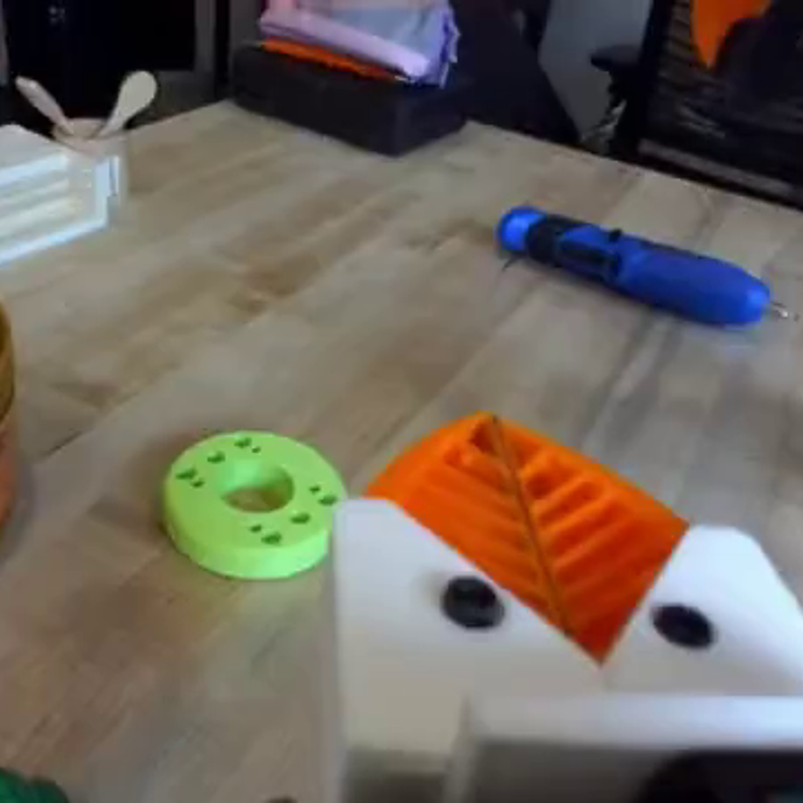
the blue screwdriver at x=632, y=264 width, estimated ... 47 millimetres
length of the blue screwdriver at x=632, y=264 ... 212 millimetres
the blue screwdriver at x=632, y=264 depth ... 620 millimetres
